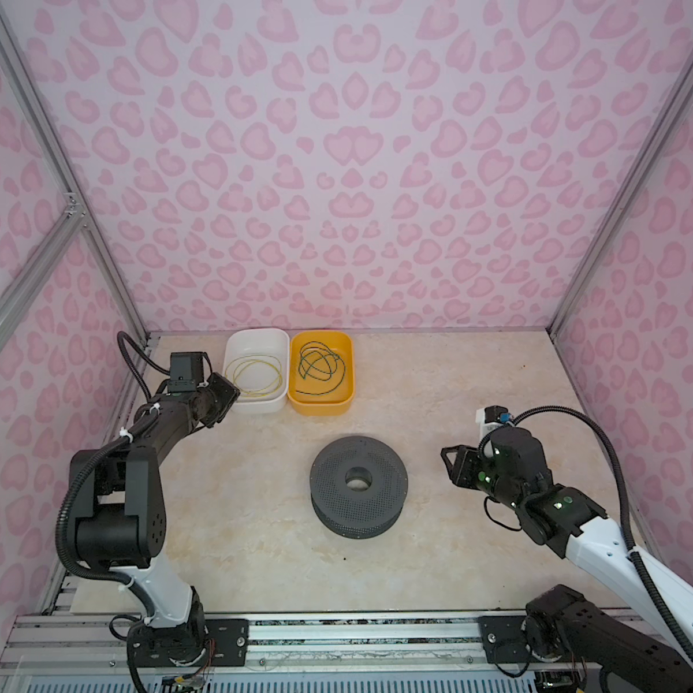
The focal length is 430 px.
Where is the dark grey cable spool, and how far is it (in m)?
(345, 512), 0.831 m
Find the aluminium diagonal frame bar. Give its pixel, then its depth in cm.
(59, 235), 86.5 cm
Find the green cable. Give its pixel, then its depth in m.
(321, 371), 1.090 m
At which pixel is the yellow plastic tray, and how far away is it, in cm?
(322, 364), 115.2 cm
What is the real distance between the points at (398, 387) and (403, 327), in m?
0.227
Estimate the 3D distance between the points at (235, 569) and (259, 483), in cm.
17.7
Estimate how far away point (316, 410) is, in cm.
106.6
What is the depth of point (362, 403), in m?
1.079
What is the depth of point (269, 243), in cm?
105.3
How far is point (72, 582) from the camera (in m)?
0.837
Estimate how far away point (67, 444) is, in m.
0.942
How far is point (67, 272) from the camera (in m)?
0.943
